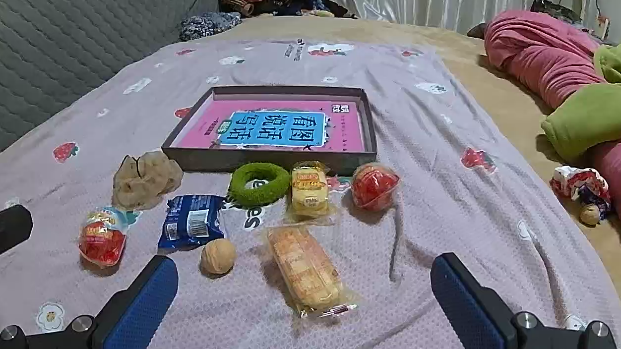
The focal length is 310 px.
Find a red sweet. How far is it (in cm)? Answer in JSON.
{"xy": [373, 185], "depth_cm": 30.4}
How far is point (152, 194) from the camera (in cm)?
33.4
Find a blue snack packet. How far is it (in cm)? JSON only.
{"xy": [191, 223], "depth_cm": 28.8}
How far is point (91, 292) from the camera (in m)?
0.224
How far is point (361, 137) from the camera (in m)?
0.467
